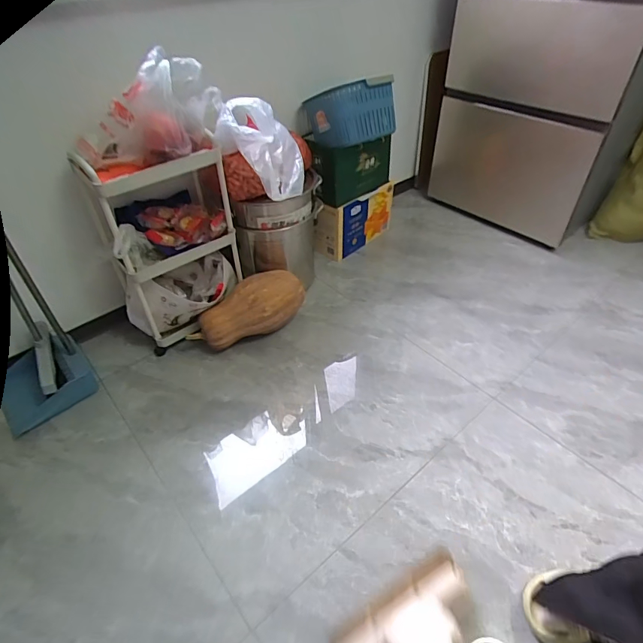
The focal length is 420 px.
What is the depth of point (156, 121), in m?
0.876
